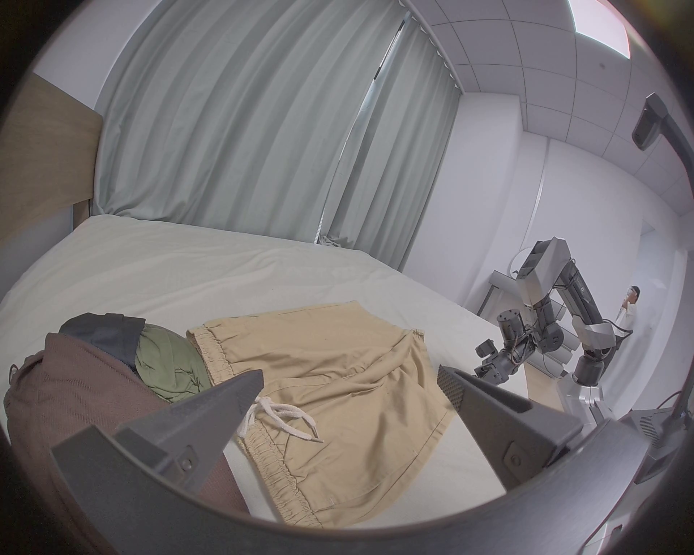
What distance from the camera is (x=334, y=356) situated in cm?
29.5

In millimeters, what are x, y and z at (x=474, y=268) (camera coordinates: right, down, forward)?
(1495, -110, 1938)

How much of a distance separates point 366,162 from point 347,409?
1539 mm

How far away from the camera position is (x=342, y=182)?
1.318 m

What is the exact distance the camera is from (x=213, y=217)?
35.06 inches

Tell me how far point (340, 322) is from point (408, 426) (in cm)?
28.5

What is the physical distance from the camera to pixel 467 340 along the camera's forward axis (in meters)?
0.610

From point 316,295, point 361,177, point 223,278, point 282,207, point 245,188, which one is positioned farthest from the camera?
point 361,177

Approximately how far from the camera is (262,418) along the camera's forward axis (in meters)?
0.180

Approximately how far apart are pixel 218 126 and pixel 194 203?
424 mm

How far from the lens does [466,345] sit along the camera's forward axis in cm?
56.6

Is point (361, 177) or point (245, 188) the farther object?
point (361, 177)

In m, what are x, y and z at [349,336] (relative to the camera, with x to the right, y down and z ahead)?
(0.006, 0.135, 0.418)

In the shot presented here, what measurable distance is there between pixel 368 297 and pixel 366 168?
1.133m

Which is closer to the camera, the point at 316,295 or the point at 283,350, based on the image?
the point at 283,350

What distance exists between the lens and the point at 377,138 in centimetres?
126.3

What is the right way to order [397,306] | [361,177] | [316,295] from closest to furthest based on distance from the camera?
[316,295]
[397,306]
[361,177]

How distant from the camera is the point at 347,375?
0.297 metres

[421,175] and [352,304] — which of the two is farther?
[421,175]

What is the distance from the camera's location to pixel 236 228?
101.4 cm

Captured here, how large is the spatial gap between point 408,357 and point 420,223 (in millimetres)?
2102

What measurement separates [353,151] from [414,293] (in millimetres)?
1090

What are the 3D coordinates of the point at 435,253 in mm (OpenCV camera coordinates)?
(1068, -292, 2126)
